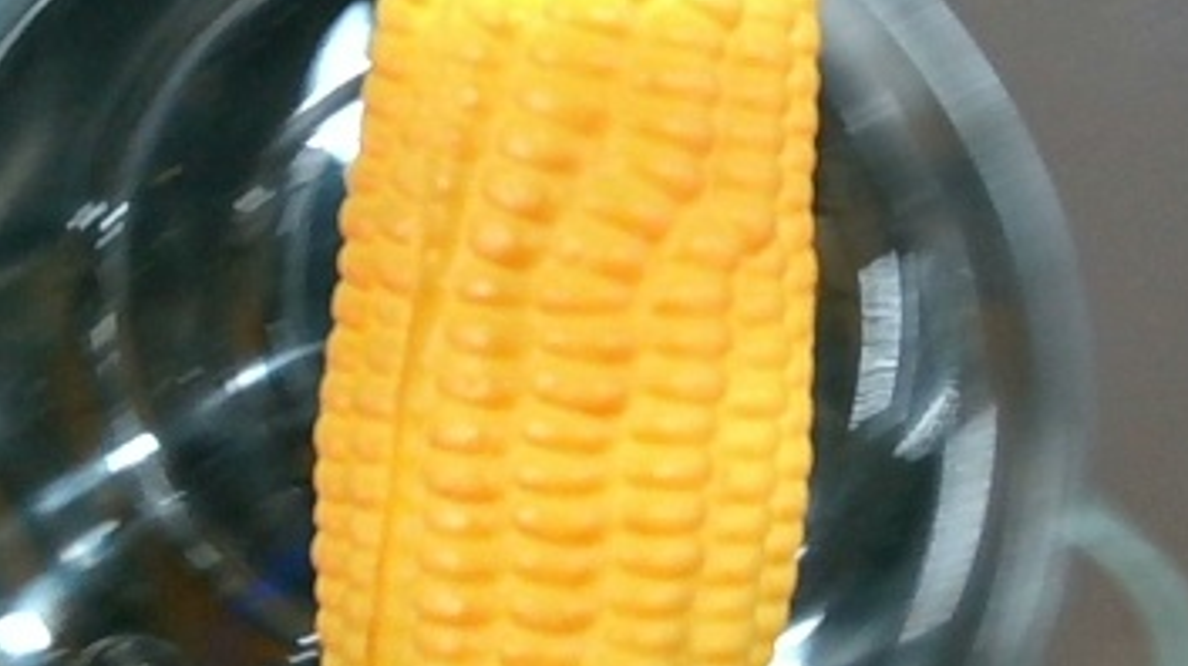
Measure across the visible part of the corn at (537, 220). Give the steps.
Physical span ~ 4.5 cm
Opposite edges: (345, 214), (809, 229)
Span in pixels = sqrt((809 - 345)**2 + (229 - 214)**2) = 464 px
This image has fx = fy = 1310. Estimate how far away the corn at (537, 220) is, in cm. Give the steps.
Depth = focal length * physical span / span in pixels = 1310 * 4.5 / 464 = 12.7 cm
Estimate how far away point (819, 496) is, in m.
0.238
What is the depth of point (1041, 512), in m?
0.225
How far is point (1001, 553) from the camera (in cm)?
22.3
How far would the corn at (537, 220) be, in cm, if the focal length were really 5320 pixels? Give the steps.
Depth = focal length * physical span / span in pixels = 5320 * 4.5 / 464 = 51.6 cm
